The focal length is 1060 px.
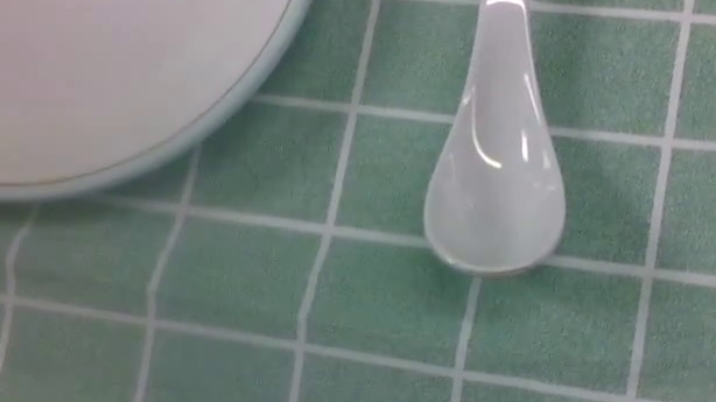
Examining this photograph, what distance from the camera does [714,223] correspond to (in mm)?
289

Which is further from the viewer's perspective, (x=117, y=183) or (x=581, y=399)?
(x=117, y=183)

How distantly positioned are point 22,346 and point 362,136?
0.121 metres

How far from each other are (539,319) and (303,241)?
0.074 meters

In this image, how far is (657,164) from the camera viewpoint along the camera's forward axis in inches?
11.76

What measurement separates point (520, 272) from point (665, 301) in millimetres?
47

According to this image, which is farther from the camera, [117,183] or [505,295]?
[117,183]

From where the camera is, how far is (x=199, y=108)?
32.1 centimetres

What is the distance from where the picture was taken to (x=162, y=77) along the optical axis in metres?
0.335

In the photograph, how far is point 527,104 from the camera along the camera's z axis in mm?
299

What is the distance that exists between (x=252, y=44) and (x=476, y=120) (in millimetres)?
72

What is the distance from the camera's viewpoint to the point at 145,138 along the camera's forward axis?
0.325 m

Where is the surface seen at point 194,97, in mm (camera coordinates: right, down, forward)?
(-49, -31, 325)

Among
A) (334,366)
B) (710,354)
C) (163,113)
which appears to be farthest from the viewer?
(163,113)

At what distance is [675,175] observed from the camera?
0.972ft

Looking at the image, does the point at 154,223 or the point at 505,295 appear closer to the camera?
the point at 505,295

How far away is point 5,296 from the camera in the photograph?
13.15 inches

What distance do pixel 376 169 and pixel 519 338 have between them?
0.067 meters

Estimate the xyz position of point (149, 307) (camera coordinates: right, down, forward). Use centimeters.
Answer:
(-6.2, 3.2, 32.1)

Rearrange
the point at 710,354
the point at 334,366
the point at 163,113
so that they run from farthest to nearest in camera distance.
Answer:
the point at 163,113 > the point at 334,366 > the point at 710,354

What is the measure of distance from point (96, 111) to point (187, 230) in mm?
48

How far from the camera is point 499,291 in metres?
0.297

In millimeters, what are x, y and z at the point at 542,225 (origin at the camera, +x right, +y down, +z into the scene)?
(49, 6, 277)
